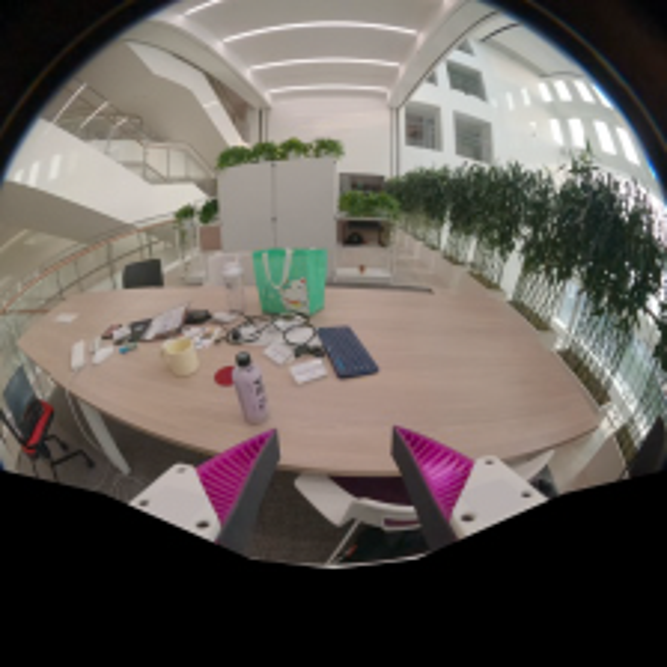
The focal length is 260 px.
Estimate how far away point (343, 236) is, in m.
3.49
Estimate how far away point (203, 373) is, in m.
0.71
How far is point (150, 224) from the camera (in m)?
3.86
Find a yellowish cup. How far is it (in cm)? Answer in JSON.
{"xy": [183, 358], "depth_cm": 67.1}
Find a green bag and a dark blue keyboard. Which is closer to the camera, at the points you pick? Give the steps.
Green bag: at (287, 278), depth ≈ 97.9 cm
Dark blue keyboard: at (349, 358), depth ≈ 78.7 cm
Compare the depths: 78.7 < 97.9
Answer: dark blue keyboard
